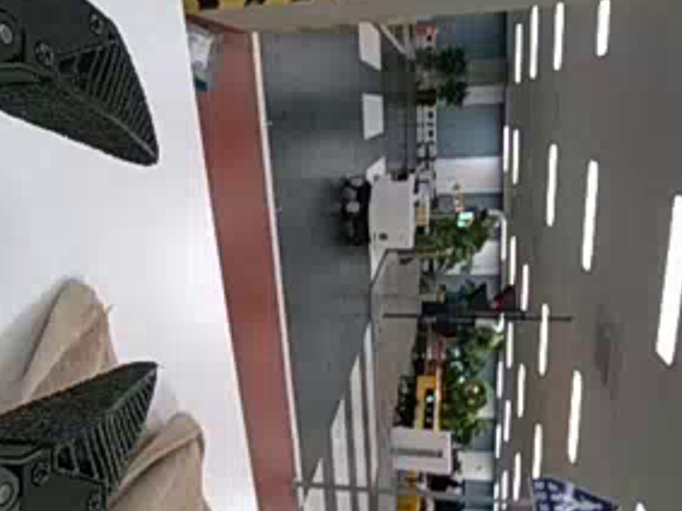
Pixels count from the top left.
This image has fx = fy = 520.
Determine whether the towel seen at (165, 495) or point (420, 394) is closer to the camera.
towel seen at (165, 495)
Is point (562, 420) less than 11 m from the camera?
Yep
Point (259, 116) and point (155, 432): which is further from the camera?
point (259, 116)
Which of these two is further from the camera: point (572, 73), point (331, 47)?
point (572, 73)
